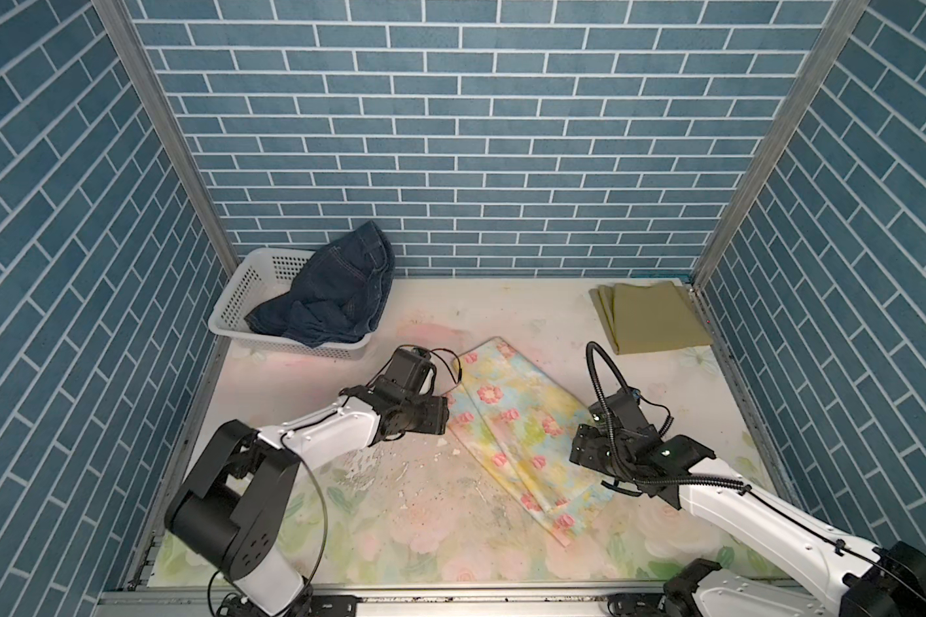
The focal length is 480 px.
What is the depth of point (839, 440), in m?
0.830
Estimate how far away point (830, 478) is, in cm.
85.2
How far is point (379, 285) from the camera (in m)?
1.046
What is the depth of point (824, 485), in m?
0.862
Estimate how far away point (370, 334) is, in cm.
98.9
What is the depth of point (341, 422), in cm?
59.2
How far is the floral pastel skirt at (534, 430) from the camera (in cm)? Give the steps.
Opposite edges: (465, 351), (603, 509)
True size ≈ 41.5 cm
Size in pixels = √((603 − 465)² + (509 − 351)²) = 210 px
Depth = focal length × true size ÷ size in pixels = 480 × 41.5 ÷ 210 = 94.9 cm
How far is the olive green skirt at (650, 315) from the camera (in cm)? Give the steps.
Opposite edges: (602, 321), (698, 309)
True size ≈ 23.2 cm
Size in pixels = √((698 − 602)² + (321 − 309)²) = 97 px
Depth = focal length × true size ÷ size in pixels = 480 × 23.2 ÷ 97 = 114.8 cm
